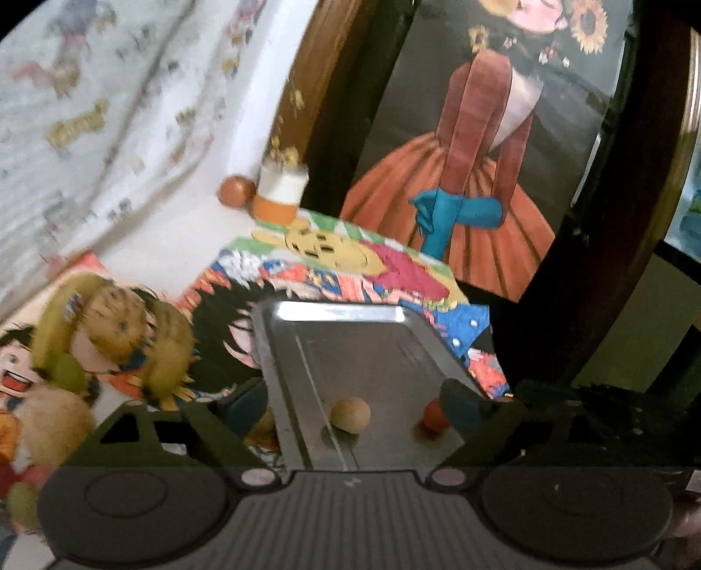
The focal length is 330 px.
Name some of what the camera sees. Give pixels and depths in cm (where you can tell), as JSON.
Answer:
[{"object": "round tan fruit", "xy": [350, 415], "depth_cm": 21.6}, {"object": "small red fruit", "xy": [433, 417]}, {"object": "steel tray", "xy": [350, 351], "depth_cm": 31.2}, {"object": "striped yellow fruit", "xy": [116, 327], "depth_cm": 18.3}]

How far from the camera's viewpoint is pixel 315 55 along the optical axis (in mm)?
465

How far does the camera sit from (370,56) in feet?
2.04

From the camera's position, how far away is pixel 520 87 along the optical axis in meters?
0.61

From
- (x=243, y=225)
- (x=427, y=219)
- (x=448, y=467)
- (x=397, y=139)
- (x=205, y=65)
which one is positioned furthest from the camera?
(x=427, y=219)

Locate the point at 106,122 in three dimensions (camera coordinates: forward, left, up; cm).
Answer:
(18.8, 21.5, 15.8)

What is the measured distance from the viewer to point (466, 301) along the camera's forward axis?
20.62 inches

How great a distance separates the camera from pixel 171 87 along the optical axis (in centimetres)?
26.4

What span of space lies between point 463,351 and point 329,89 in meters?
0.52

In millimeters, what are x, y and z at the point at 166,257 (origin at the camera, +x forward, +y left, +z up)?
(341, 223, 55)

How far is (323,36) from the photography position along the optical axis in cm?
44.5

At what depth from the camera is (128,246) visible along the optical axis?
0.32 metres

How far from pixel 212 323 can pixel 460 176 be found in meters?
0.71

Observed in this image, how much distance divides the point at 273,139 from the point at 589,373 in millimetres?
927

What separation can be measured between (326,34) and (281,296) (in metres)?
0.49

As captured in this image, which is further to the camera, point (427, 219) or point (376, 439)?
point (427, 219)

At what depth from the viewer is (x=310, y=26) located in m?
0.43
